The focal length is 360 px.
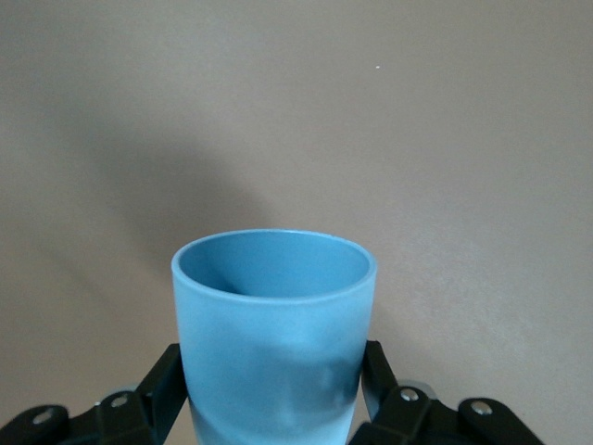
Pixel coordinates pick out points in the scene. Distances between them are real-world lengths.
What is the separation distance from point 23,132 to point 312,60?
0.262m

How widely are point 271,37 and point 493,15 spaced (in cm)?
18.8

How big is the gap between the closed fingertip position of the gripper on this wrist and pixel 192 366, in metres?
0.047

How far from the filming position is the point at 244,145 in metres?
0.310

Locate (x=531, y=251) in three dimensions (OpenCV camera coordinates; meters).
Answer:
(0.203, 0.024, 0.310)

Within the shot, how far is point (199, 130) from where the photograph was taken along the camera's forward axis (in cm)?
30.9

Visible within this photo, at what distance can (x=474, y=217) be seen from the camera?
311 mm

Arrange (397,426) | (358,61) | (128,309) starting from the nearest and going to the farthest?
(397,426)
(358,61)
(128,309)

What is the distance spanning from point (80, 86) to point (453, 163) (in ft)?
1.088

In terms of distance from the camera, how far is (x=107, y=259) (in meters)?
0.323

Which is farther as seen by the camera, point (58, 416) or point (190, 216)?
point (190, 216)

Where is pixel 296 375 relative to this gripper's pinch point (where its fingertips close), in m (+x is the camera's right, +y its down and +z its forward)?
(0.010, -0.010, -0.048)

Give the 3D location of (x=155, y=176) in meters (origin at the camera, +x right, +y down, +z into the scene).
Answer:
(-0.126, -0.042, 0.313)

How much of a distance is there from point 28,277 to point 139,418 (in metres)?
0.300

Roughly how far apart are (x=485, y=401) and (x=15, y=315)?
38.8cm

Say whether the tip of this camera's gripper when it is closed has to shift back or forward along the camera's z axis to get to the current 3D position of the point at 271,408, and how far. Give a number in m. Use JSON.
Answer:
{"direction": "back", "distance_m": 0.045}

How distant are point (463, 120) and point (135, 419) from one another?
12.39 inches

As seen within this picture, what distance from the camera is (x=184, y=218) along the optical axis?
31.8 cm

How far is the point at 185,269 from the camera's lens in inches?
5.41

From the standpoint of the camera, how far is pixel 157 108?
1.012 ft

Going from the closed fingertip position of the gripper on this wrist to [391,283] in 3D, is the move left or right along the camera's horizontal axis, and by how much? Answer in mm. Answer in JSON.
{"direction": "right", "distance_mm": 93}

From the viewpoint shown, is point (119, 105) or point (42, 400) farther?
point (42, 400)

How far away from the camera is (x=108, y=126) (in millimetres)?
311

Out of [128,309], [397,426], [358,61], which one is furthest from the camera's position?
[128,309]

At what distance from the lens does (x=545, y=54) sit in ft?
0.989

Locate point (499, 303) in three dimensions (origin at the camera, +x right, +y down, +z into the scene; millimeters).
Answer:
(177, 70, 314)

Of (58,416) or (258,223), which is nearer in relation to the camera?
(58,416)
